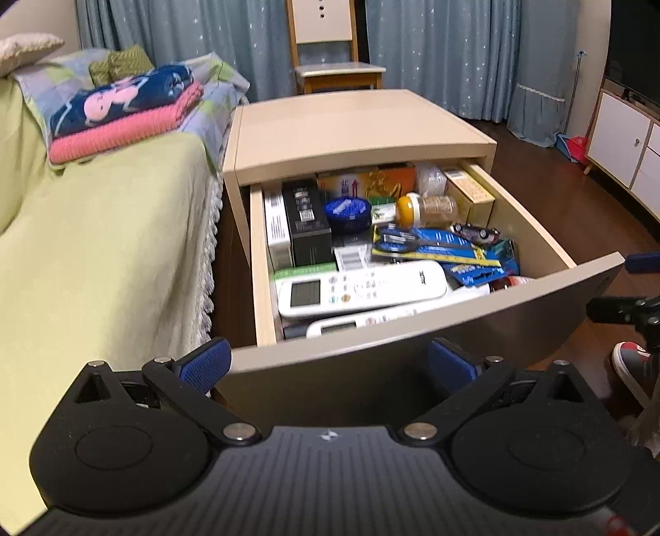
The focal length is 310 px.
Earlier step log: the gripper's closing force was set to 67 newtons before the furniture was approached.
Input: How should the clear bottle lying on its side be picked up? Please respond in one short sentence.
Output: Grip it gently around its body, without squeezing hard, and lift it slowly.
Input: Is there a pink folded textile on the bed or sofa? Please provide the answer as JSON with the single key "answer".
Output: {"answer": "yes"}
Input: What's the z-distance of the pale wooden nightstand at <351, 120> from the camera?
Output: 45.5 cm, roughly.
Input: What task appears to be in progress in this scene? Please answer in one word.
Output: Tidying
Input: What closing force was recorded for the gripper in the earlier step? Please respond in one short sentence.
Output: The gripper's closing force was set to 67 newtons.
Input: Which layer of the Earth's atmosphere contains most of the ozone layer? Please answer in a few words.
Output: The stratosphere
